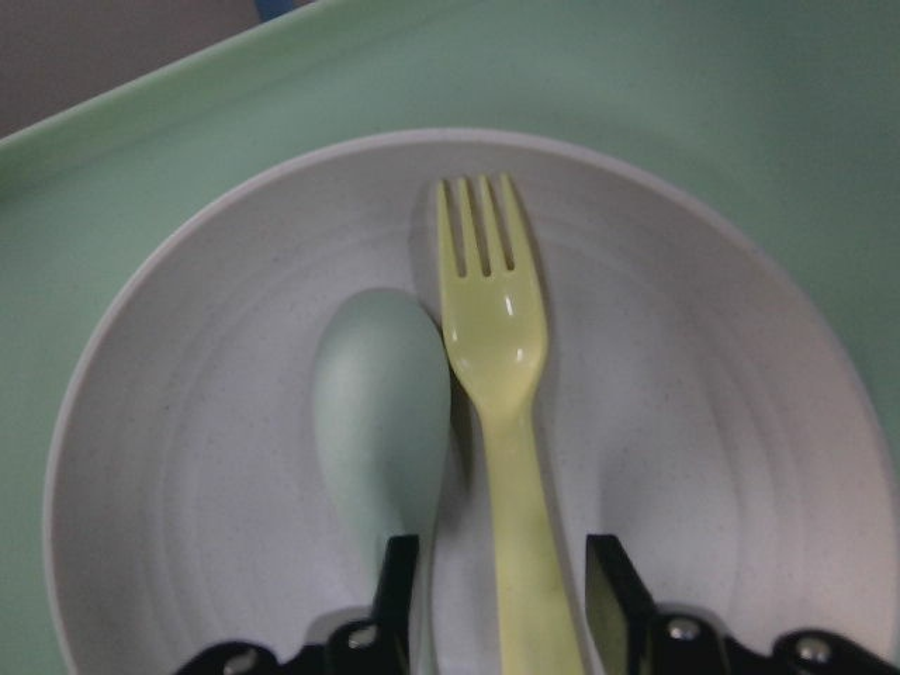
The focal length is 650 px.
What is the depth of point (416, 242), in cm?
16.5
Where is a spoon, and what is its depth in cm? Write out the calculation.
Pixel: (380, 409)
Opposite edges: (325, 481), (440, 481)
Size in pixels = 440 - 325 = 115 px
Physical size ≈ 3.0 cm
Distance from the camera = focal length · physical size / size in pixels = 650 · 3.0 / 115 = 17.0 cm
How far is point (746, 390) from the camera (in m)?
0.158
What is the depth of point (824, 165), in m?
0.159
